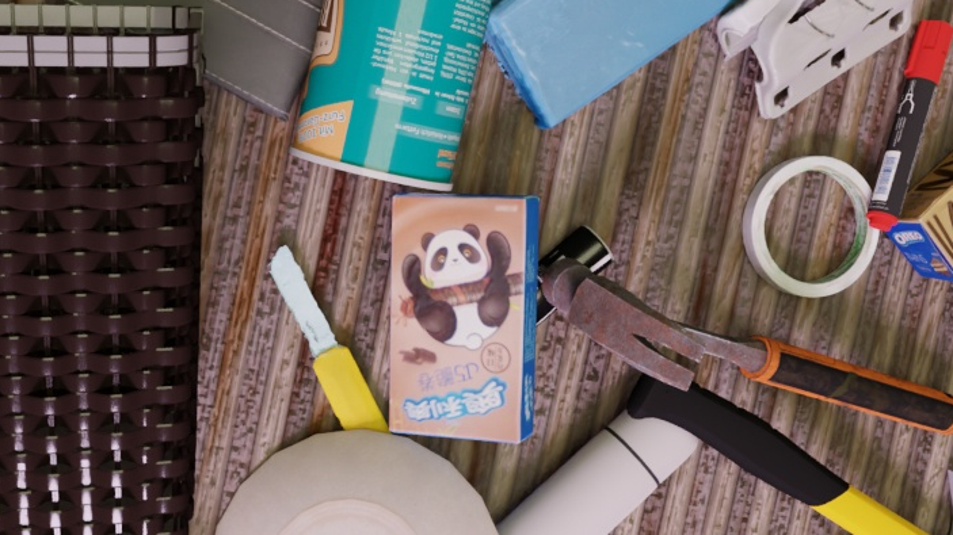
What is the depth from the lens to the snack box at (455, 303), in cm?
77.3
